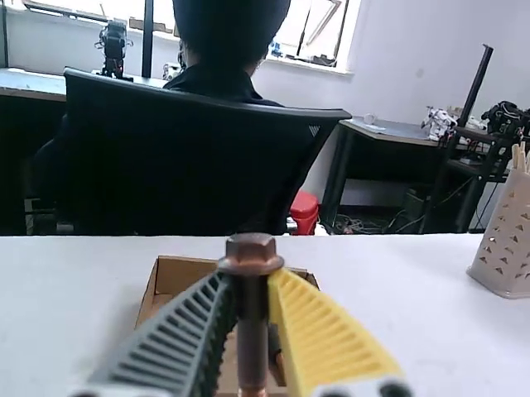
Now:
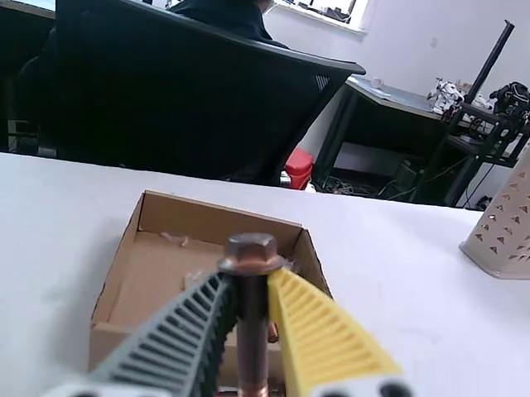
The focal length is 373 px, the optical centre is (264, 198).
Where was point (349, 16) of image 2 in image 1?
[334, 60]
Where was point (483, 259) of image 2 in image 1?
[491, 281]
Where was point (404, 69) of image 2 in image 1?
[394, 102]
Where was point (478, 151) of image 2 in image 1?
[479, 172]
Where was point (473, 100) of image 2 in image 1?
[466, 123]
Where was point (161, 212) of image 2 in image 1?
[175, 273]
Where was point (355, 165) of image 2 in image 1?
[362, 200]
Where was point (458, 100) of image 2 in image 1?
[451, 125]
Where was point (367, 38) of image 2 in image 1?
[354, 78]
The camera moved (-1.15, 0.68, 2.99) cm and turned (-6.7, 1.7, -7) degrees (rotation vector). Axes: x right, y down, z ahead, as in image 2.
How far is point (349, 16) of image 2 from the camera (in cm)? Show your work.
Same point in image 1: (334, 60)
Lens distortion: small
Without the rotation = (334, 60) rotated by (6.7, -1.7, 7) degrees = (346, 19)
Disparity in x = 346 - 349 = -3 px, too small to triangulate
Estimated depth ≈ 198.4 cm
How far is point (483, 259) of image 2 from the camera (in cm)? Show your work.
Same point in image 1: (491, 281)
Lens distortion: small
Without the rotation = (491, 281) rotated by (6.7, -1.7, 7) degrees = (463, 260)
Disparity in x = 463 - 483 = -20 px
Pixels from centre = 463 - 264 = 199 px
Depth = (focal length * move right - pixels from centre * move ahead) / disparity = (373 * (-1.15) - 199 * 2.99) / (-20) = (-428.95 - 595.01) / (-20) = -1023.96 / (-20) = 51.2 cm
